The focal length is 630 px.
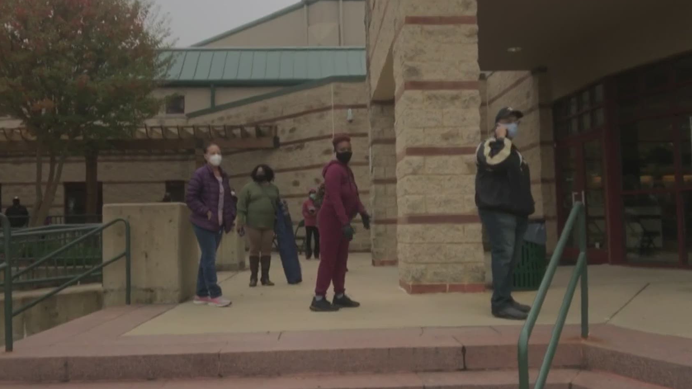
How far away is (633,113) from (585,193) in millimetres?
1768

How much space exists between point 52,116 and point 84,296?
23.1ft

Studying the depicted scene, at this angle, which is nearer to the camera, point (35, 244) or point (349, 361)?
point (349, 361)

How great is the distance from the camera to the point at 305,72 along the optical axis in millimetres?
22875

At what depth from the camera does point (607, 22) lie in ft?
32.6

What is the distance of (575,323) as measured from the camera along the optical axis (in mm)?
5439

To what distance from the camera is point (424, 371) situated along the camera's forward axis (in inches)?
184

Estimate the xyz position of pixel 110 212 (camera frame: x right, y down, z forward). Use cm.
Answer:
(-266, 20, 706)

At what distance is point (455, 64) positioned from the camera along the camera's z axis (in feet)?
25.1

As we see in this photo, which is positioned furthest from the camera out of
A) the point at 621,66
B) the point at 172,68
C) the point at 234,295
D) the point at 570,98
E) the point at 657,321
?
the point at 172,68

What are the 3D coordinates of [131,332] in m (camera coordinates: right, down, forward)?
(-1.90, 1.23, 5.57)

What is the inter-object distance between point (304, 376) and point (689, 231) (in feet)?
22.3

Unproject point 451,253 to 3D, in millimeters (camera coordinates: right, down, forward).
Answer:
(1261, 707, 7524)

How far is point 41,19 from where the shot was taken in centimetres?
1515

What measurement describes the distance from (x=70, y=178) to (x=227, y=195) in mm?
16852

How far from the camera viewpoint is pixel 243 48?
2503cm

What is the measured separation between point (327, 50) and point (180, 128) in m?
8.32

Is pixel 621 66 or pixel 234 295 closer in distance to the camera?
pixel 234 295

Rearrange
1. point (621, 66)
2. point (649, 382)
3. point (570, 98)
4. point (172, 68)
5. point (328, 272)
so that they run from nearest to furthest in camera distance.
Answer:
point (649, 382) → point (328, 272) → point (621, 66) → point (570, 98) → point (172, 68)

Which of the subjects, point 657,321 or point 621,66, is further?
point 621,66

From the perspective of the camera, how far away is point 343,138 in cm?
656

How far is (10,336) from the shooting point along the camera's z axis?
4.95m

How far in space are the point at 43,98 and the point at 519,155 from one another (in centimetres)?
1328
